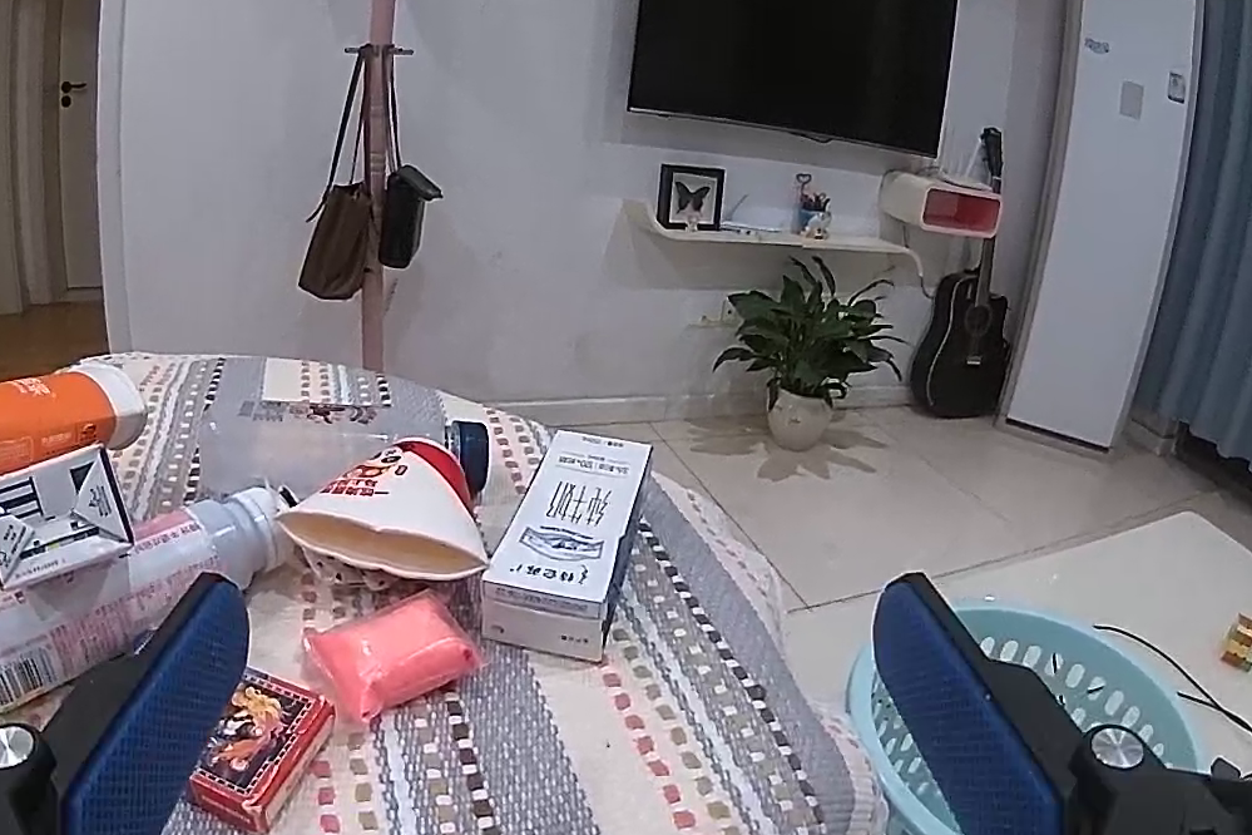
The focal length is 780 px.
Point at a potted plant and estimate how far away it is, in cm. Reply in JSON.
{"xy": [803, 351], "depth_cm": 201.7}
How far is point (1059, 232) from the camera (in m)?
2.177
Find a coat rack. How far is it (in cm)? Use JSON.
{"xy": [384, 63], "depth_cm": 149.4}
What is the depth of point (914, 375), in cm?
251.9
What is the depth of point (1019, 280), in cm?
252.9
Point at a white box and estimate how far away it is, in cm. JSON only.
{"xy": [572, 552], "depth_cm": 33.7}
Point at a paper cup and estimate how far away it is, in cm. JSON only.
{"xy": [390, 520], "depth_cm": 31.6}
